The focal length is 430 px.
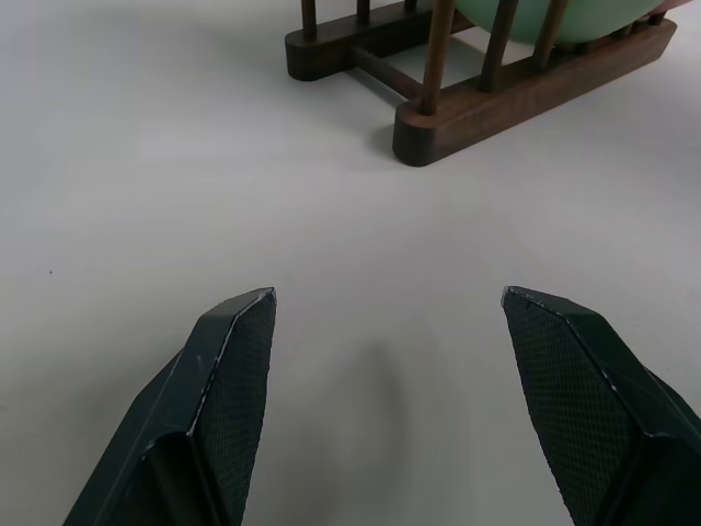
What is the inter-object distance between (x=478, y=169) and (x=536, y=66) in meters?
0.07

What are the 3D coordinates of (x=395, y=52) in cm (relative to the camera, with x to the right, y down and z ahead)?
(2.7, -13.0, 26.1)

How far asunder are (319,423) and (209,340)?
5.7cm

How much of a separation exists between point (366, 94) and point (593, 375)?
20.1cm

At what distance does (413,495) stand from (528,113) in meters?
0.19

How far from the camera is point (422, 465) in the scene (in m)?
0.11

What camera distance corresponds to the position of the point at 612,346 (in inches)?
2.72

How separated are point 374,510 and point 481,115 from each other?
0.17 m

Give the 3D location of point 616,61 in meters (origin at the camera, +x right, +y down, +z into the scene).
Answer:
(0.150, -0.115, 0.242)

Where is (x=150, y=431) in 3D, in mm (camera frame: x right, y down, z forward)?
(-27, 23, 58)

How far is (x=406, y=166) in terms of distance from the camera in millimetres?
195

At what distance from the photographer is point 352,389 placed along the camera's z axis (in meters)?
0.12

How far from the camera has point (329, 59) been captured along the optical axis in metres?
0.24

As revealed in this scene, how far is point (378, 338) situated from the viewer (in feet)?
0.44

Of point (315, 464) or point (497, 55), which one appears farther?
point (497, 55)

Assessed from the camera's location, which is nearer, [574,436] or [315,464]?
[574,436]

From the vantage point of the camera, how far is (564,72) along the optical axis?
21.8 cm

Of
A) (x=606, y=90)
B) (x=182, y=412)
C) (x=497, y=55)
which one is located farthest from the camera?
(x=606, y=90)

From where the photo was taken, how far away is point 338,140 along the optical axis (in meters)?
0.20

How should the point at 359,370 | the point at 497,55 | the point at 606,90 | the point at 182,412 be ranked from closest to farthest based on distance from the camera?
the point at 182,412 → the point at 359,370 → the point at 497,55 → the point at 606,90

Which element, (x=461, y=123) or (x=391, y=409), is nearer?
(x=391, y=409)

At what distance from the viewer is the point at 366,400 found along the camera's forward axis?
0.401 ft

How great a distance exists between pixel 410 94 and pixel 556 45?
0.09 m
